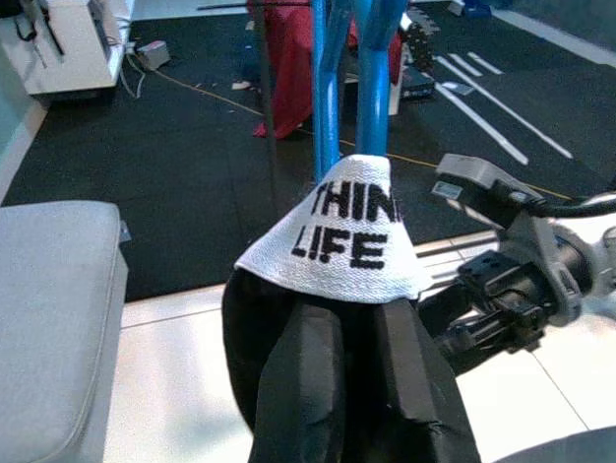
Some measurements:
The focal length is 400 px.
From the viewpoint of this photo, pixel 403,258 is 8.2 cm away.
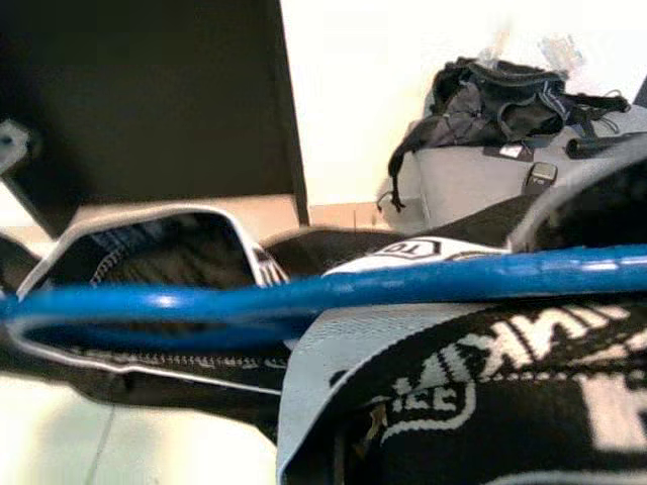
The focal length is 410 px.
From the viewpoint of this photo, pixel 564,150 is 76.4 cm away.
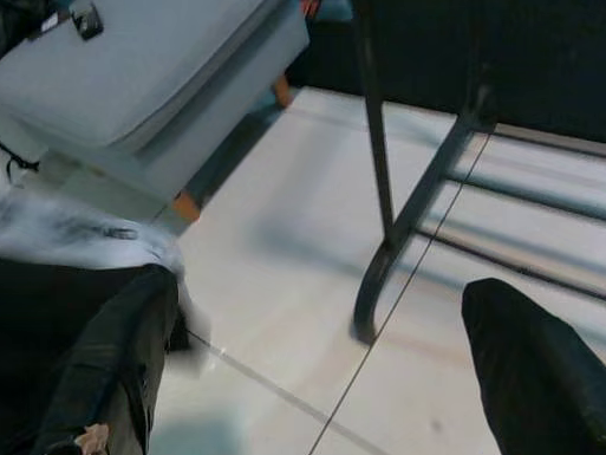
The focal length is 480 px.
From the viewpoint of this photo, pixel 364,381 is 67.0 cm away.
